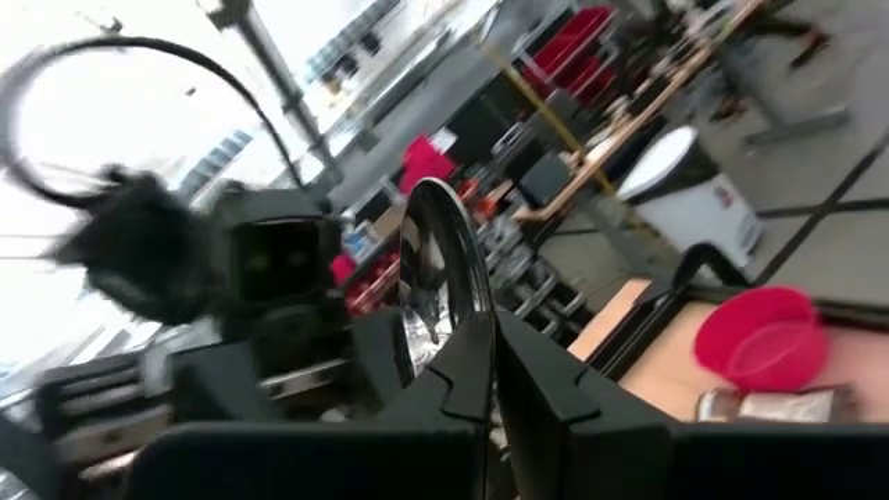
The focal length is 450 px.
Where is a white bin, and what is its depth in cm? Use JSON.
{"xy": [686, 199], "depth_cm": 194.5}
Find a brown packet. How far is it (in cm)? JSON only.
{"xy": [823, 404], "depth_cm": 36.8}
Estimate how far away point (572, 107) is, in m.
3.212
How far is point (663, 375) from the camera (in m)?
0.565
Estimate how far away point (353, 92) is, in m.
4.599
